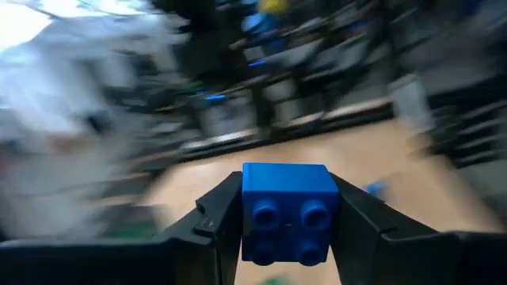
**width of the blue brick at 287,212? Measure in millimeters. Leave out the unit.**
30

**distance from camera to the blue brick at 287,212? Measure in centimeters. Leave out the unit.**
8.4

